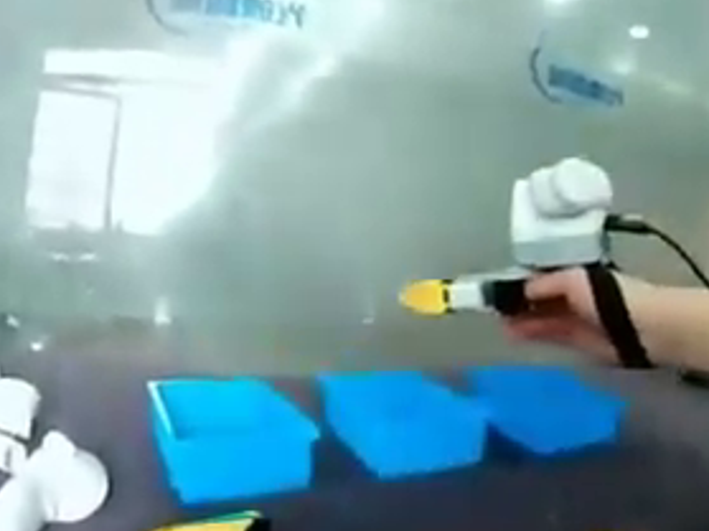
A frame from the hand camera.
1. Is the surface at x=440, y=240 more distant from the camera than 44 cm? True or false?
true
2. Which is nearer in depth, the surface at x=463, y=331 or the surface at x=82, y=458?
the surface at x=82, y=458
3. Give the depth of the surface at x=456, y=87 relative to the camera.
82.8 cm
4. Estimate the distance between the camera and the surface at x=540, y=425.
48.3 cm
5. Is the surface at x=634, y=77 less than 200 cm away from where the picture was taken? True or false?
true
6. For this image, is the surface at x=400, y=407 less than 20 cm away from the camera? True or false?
false
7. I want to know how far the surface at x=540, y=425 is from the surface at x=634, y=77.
83.5 cm
